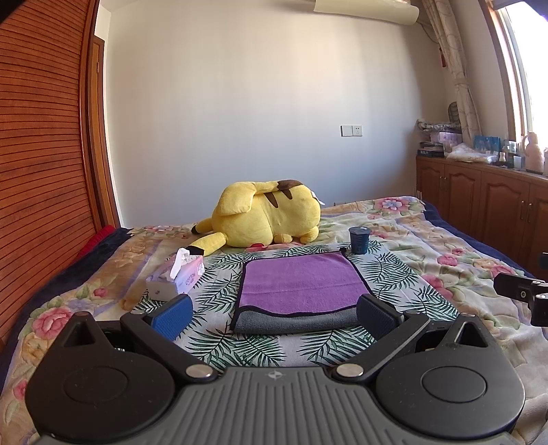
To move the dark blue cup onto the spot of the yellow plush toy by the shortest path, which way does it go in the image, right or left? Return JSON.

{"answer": "left"}

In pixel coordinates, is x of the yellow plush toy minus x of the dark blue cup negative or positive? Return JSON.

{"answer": "negative"}

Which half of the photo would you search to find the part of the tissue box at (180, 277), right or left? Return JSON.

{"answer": "left"}

